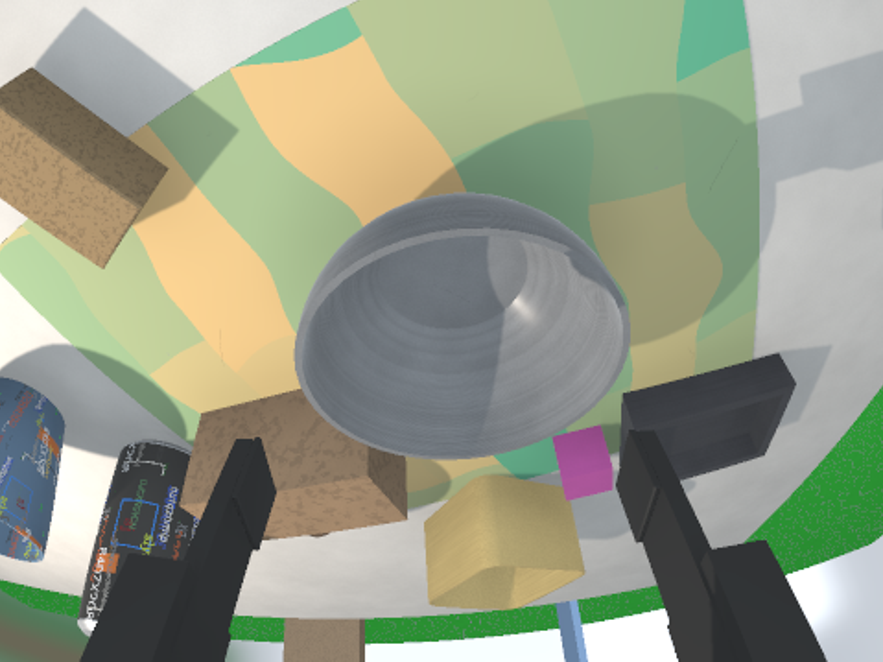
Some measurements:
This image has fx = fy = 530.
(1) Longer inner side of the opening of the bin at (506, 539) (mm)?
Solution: approximately 87 mm
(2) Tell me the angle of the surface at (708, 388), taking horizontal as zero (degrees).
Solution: approximately 90 deg
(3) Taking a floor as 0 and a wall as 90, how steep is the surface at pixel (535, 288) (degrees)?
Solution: approximately 43 deg
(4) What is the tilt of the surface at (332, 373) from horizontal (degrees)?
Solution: approximately 76 deg
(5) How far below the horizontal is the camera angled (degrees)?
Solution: approximately 45 deg
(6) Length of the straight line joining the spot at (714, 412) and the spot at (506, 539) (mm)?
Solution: approximately 141 mm
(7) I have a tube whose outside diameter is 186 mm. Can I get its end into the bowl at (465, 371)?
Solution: no
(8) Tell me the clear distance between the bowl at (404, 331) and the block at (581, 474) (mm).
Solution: approximately 84 mm
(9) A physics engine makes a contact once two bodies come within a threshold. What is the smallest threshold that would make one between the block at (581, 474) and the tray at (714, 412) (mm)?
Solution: approximately 12 mm
